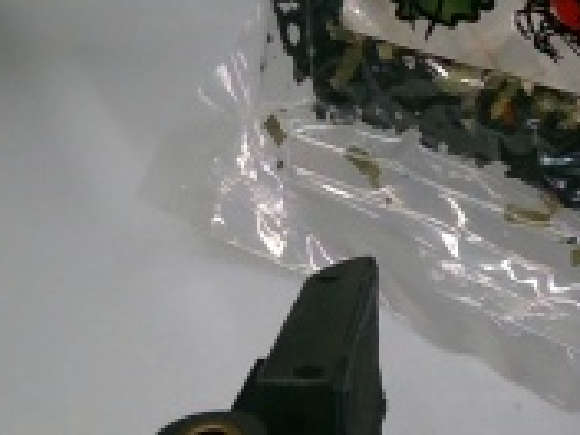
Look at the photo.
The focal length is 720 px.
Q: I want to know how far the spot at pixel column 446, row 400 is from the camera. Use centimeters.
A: 19.5
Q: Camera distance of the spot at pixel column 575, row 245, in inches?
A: 8.9
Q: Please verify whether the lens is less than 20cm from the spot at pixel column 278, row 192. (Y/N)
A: N
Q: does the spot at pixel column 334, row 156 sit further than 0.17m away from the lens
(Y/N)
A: Y
